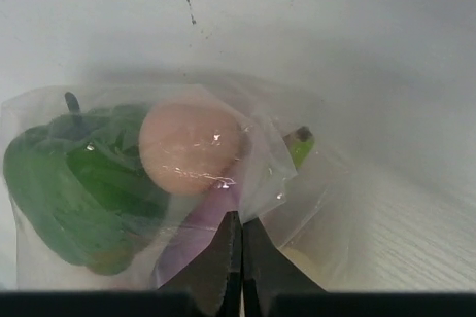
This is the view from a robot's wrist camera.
### gripper to the green pepper: go left or go right?
A) right
B) left
B

### If the gripper moves 7 centimetres in the direction it points, is it still short of the green pepper, or not?
A) Yes
B) No
B

